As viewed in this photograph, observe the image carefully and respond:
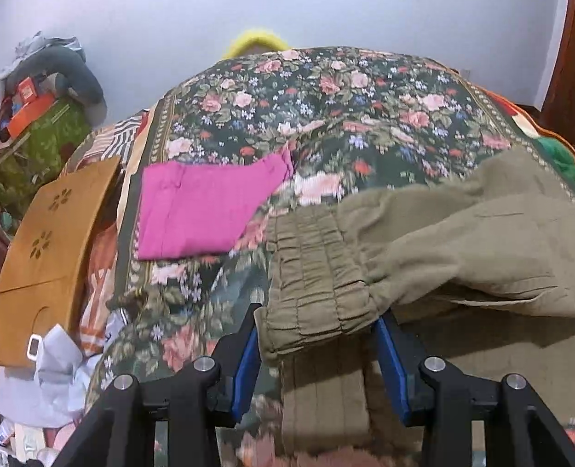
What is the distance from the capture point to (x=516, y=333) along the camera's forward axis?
0.353 ft

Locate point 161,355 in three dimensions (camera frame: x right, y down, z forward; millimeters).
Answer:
(-134, 124, 254)

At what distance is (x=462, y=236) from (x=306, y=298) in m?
0.075

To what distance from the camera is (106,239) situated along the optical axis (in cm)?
46.0

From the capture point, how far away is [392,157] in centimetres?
30.6

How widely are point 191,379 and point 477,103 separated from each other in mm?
622

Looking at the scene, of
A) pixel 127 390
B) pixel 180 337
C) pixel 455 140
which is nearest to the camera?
pixel 127 390

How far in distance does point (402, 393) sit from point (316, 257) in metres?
0.071

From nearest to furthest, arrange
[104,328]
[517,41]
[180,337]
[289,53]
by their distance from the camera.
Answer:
[180,337] < [104,328] < [289,53] < [517,41]

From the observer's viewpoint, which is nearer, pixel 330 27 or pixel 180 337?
pixel 180 337

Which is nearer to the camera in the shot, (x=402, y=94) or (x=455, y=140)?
(x=455, y=140)

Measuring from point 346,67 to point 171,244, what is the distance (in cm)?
52.3

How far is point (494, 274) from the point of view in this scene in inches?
3.75

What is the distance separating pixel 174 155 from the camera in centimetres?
45.9

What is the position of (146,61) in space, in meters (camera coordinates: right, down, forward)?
(-0.734, -0.851, 1.100)

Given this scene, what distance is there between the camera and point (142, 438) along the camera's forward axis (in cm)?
5.1

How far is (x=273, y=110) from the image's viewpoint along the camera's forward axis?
53.8cm

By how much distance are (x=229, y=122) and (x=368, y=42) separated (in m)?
1.156

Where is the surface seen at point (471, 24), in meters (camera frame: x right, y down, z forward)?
(1.030, -1.265, 1.057)

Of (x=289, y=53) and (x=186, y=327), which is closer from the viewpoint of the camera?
(x=186, y=327)

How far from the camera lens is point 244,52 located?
3.819 ft

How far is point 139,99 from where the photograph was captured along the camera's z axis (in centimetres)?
124.2

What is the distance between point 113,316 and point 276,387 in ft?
0.989
